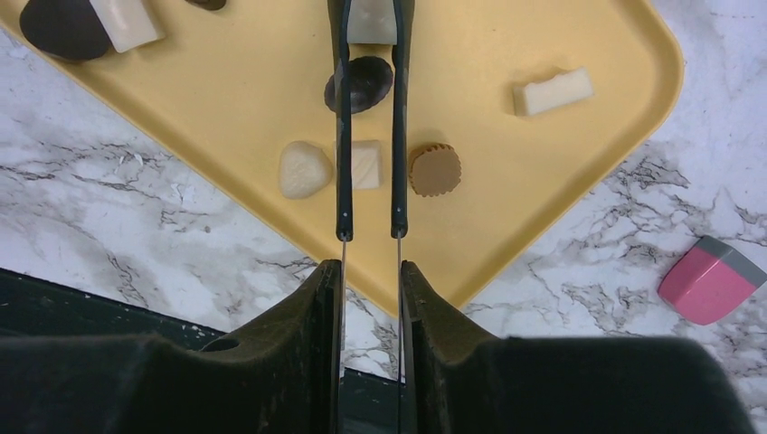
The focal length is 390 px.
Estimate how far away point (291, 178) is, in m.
0.21
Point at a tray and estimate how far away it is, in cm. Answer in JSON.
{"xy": [506, 163], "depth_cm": 23.2}
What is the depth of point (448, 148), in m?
0.21
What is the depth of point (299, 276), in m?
0.25
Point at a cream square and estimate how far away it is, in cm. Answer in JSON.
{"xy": [366, 165], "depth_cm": 21.4}
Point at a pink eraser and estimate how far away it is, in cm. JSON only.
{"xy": [713, 279], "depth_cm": 24.9}
